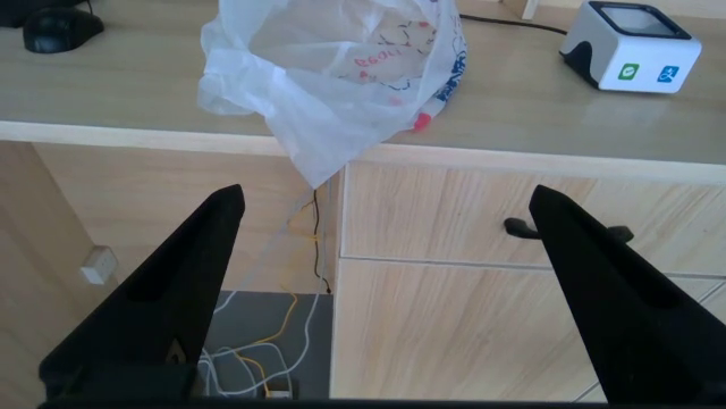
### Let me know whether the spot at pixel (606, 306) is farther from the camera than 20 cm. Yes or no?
No.

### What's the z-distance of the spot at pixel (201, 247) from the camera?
9.4 cm.

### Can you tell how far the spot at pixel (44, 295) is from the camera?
90.9 cm.

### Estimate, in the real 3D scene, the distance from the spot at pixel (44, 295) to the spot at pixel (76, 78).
81.8 cm.

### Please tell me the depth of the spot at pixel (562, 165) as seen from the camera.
31.3 cm.

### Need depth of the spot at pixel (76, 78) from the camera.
35.5 cm.

